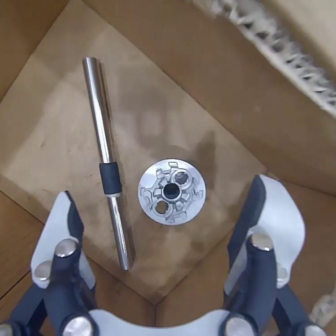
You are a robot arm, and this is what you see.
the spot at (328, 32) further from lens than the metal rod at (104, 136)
no

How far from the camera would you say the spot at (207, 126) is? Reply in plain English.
Roughly 9.2in from the viewpoint.

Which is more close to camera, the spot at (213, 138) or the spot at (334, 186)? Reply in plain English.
The closer one is the spot at (334, 186).

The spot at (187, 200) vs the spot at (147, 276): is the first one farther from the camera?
no

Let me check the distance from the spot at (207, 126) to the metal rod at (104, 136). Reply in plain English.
Roughly 4.3in.

